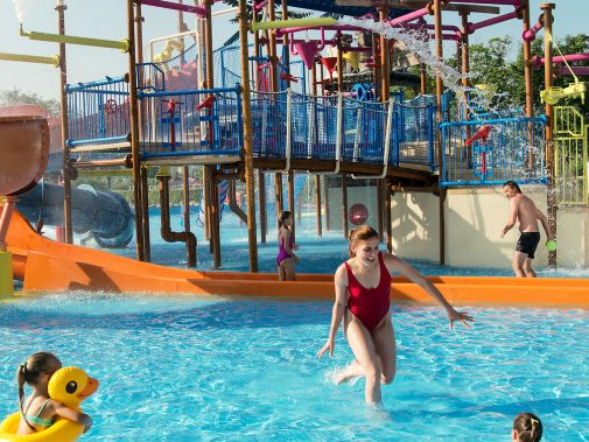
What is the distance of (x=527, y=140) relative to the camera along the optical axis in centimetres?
1462

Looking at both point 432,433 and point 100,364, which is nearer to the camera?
point 432,433

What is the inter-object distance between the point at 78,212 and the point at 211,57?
22.5 ft

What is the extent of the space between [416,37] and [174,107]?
7.70m

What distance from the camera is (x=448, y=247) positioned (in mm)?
15709

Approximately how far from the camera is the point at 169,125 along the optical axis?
41.4 ft

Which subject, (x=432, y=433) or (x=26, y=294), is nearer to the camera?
(x=432, y=433)

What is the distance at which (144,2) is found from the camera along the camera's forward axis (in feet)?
43.2

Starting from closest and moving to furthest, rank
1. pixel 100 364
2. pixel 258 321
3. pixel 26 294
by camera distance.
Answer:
pixel 100 364
pixel 258 321
pixel 26 294

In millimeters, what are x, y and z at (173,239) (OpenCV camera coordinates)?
(-2348, 360, 15088)

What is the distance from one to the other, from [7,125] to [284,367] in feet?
18.6

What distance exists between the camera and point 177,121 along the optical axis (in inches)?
495

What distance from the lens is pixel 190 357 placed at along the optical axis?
25.6 ft

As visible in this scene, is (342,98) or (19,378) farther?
(342,98)

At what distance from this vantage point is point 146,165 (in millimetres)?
12841

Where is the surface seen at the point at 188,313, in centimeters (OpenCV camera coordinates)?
(-139, 120, 1024)

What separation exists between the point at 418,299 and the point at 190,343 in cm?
353

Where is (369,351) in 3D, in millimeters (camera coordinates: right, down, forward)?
(539, 957, 5873)

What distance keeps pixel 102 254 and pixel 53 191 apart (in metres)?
6.71

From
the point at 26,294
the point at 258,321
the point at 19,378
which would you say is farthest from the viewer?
the point at 26,294

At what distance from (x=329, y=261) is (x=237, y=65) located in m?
4.29

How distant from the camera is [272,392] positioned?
256 inches

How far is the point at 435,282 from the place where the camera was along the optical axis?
10.7m
